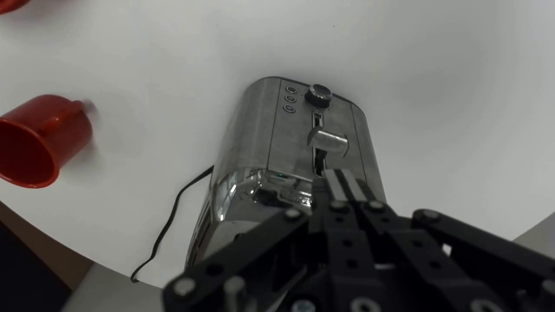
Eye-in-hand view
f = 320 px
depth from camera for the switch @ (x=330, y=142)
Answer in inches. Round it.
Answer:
About 10 inches.
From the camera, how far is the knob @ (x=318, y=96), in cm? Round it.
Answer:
About 31 centimeters.
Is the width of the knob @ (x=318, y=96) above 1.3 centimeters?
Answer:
Yes.
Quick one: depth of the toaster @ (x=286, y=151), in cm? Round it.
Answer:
About 25 centimeters.
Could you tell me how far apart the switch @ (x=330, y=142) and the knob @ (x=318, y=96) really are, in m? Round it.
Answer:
About 0.07 meters.
